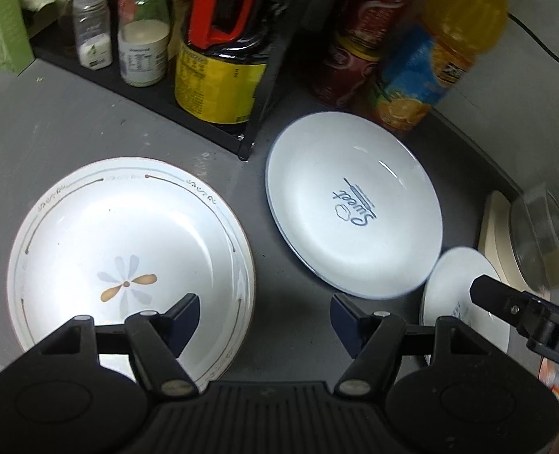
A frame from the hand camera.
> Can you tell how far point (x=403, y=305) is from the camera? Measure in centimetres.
Close to 29.2 centimetres.
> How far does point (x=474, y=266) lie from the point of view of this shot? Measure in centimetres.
Looks like 31.6 centimetres.
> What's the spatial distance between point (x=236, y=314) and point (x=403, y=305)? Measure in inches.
~7.0 inches
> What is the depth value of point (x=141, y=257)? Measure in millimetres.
About 232 millimetres from the camera.
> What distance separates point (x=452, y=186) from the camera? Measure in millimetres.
Approximately 382 millimetres.
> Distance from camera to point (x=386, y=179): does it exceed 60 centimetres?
Nope.
